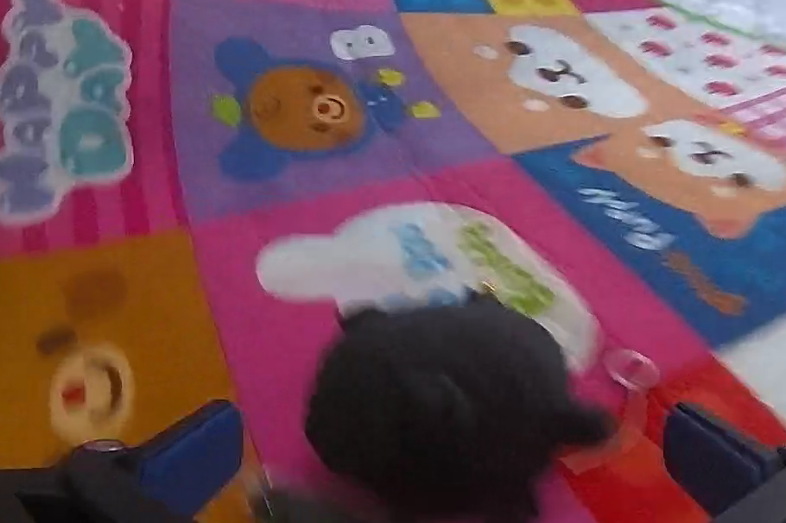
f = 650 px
teleop here, will the round black plush toy fit between the pads at 0.17 m open? Write 1 for yes and 0 for no.
=> 1
Give me the range from the camera to the round black plush toy. A rough figure will do. Reply in plain English.
=> In camera coordinates, the round black plush toy has a depth of 0.18 m.
